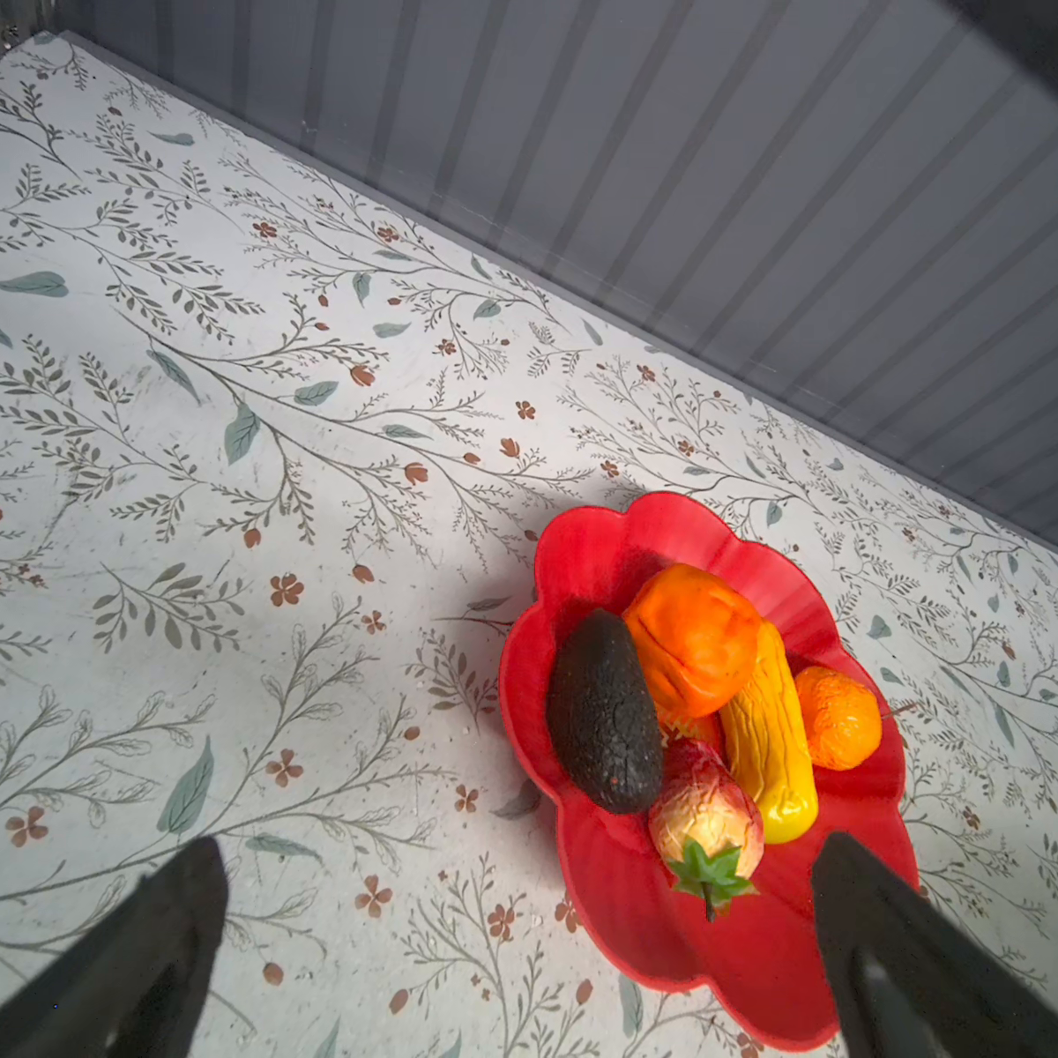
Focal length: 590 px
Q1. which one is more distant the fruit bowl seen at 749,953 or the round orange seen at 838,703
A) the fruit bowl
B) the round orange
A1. B) the round orange

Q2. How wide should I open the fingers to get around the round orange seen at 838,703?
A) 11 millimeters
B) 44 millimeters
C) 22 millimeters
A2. B) 44 millimeters

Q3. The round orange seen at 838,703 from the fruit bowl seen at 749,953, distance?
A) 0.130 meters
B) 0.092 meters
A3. A) 0.130 meters

